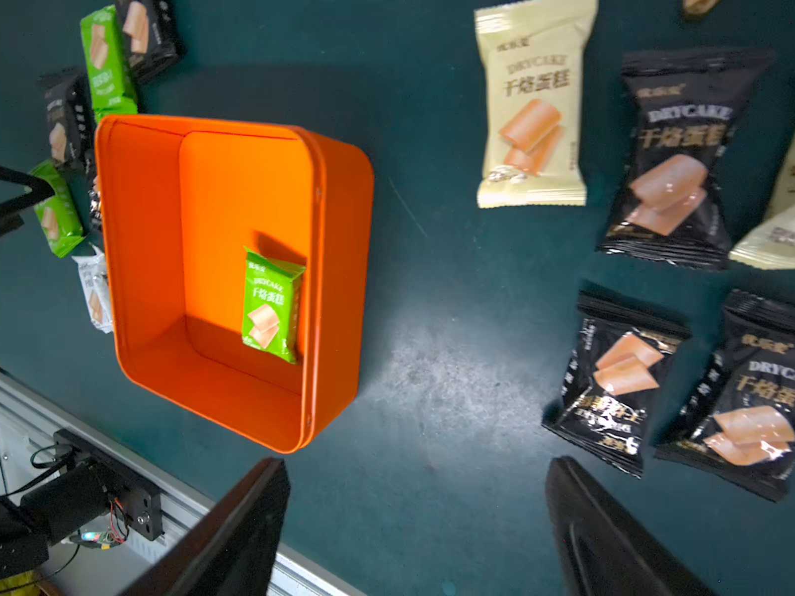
How much should the hand move in the plane at right angles to the fingers to point right at the orange storage box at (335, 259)? [centimetres]
Answer:
4.7 cm to the left; 1.6 cm up
What's the along-axis gap between the gripper tips and the orange storage box? [centimetres]
Answer:
12.4 cm
